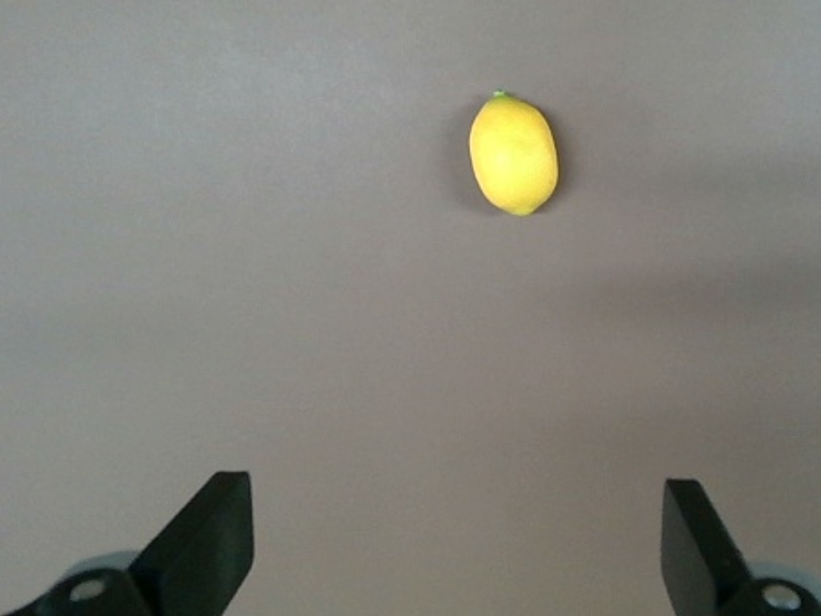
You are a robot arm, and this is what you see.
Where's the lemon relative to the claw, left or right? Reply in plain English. Right for the lemon.
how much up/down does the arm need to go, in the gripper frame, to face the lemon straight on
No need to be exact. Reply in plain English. I'd say 11 centimeters up.
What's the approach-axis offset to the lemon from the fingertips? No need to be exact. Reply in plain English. Close to 34 centimeters.
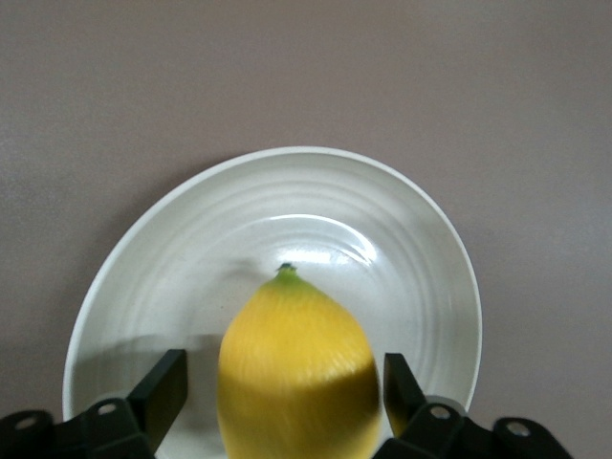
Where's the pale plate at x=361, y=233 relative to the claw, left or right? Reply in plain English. Right for the pale plate.
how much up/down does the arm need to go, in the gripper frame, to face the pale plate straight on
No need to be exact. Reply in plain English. I'd say 6 centimeters up.
